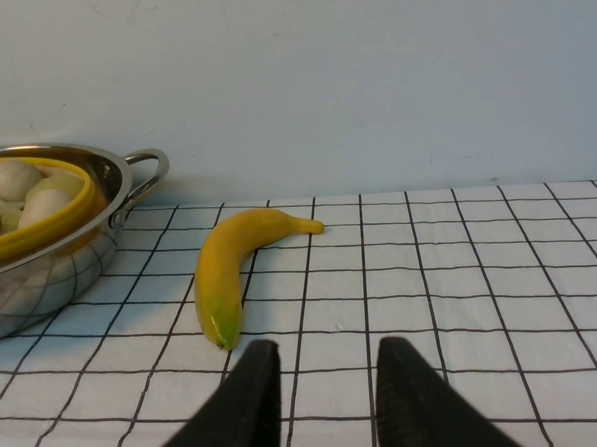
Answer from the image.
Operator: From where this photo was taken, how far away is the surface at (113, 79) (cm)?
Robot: About 52.6 cm
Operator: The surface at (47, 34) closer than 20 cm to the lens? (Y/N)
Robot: N
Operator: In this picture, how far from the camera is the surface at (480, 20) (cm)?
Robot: About 47.0 cm
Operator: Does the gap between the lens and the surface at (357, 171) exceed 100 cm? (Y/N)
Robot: N
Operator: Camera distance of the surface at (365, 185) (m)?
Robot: About 0.560 m
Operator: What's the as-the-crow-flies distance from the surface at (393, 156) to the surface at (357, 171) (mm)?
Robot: About 38 mm
